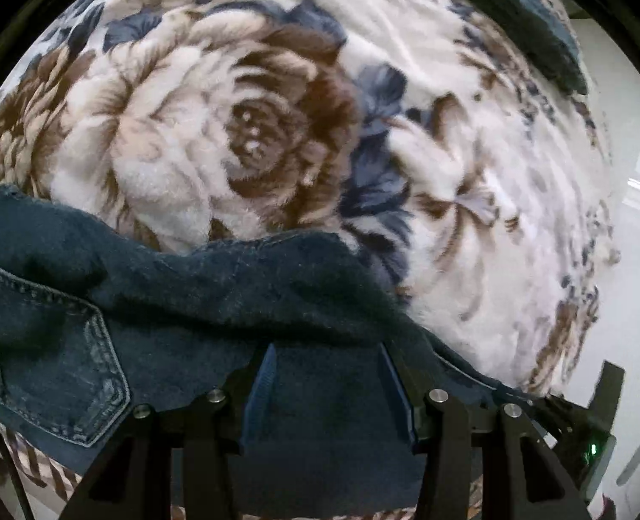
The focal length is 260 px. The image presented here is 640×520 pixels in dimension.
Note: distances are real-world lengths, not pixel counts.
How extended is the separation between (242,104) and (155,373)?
0.481ft

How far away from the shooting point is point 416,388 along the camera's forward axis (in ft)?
0.258

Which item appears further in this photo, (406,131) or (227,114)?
(406,131)

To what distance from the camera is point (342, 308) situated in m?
0.131

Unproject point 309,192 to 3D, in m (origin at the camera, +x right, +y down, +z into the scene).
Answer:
(-0.005, -0.035, 0.133)

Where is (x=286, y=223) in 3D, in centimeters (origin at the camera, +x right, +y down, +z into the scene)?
(-1.7, -1.8, 13.1)

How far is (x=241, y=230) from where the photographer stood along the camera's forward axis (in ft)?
0.410

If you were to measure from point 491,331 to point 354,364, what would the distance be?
14.0 cm

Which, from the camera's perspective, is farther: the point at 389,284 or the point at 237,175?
the point at 389,284

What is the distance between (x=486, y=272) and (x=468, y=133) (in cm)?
10.7

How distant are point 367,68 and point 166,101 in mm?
121

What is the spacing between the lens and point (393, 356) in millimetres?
98

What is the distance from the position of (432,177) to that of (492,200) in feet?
0.208

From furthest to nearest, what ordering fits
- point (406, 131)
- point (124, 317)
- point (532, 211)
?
point (532, 211) > point (406, 131) > point (124, 317)

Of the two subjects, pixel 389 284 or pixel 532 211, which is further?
pixel 532 211

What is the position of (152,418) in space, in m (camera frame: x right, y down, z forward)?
(-0.055, 0.050, 0.060)

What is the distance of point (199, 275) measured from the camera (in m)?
0.112

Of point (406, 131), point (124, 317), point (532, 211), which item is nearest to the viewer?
point (124, 317)

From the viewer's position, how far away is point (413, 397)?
0.241ft

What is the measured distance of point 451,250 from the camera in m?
0.159

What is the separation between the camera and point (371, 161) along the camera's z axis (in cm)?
13.9

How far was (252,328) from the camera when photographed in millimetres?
120

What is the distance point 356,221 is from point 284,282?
0.172ft
